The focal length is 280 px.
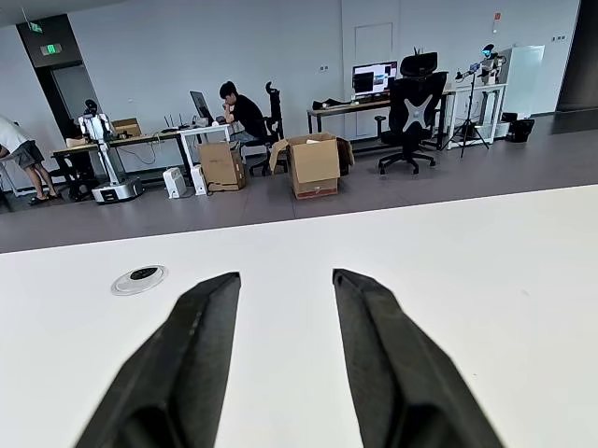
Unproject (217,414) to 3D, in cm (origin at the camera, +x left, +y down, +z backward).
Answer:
(2.0, 4.4, -7.3)

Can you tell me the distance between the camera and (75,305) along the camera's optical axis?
33.0cm

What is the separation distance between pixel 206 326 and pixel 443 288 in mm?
272

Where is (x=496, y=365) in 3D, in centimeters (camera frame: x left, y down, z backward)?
(-14.3, 8.8, -20.3)

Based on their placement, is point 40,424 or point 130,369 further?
point 40,424

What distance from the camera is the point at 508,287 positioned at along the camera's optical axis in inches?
10.75

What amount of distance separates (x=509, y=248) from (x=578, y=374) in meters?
0.176

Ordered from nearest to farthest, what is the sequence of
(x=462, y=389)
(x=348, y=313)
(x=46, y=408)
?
(x=462, y=389) < (x=348, y=313) < (x=46, y=408)

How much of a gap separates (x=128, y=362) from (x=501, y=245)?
1.306 feet

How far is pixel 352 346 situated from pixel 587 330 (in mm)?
257

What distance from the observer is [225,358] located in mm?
81

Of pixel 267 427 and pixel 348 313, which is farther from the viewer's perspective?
pixel 267 427

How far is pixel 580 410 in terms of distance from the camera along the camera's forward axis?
16.9 cm

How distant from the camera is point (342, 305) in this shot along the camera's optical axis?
0.091 metres

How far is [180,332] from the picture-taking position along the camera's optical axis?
0.064 metres

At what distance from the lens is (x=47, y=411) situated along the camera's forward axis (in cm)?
21.3

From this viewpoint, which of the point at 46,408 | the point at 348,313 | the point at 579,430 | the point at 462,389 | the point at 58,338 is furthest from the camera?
the point at 58,338

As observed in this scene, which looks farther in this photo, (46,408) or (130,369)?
(46,408)

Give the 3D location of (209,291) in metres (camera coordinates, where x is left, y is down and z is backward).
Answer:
(0.024, 0.013, -0.078)

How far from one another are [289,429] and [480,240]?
31.7 cm

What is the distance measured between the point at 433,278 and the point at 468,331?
0.247ft

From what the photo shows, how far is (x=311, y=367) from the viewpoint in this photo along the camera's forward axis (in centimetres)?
21.5

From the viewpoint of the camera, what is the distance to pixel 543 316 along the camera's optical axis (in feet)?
0.776
